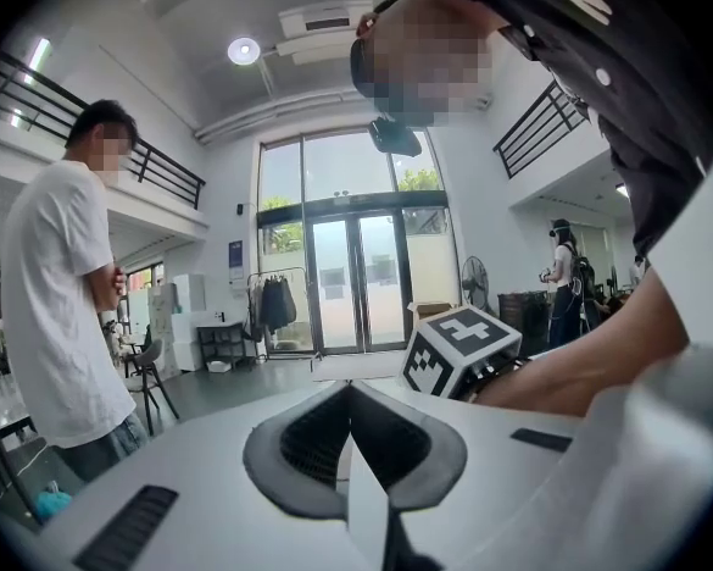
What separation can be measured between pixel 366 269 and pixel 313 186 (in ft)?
5.776

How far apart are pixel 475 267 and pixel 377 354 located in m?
2.034

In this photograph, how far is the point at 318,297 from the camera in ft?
9.765

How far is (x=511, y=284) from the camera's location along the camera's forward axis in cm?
261.0

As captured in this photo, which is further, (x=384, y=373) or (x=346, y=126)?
(x=346, y=126)

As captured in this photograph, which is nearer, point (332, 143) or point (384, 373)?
point (384, 373)

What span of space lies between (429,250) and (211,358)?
406.0 centimetres

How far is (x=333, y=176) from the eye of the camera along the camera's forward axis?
3010 mm

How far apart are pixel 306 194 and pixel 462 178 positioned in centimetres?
271.6

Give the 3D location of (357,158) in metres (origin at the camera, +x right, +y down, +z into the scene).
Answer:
(0.040, -2.340, 3.008)

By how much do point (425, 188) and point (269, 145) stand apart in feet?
10.496

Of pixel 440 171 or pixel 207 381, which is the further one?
pixel 440 171

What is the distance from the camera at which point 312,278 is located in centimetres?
297.0

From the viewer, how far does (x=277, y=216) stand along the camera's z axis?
2966 mm

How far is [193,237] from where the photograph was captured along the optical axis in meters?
2.521

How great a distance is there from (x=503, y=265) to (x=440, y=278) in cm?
112.6

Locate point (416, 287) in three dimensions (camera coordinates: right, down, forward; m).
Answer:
(0.972, 0.027, 2.930)

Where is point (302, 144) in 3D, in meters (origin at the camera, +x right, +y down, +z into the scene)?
(-1.011, -2.752, 3.006)

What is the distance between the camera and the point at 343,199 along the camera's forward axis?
2911mm

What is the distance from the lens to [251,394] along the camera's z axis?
68.90 inches

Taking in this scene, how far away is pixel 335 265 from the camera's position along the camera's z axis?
2979 millimetres
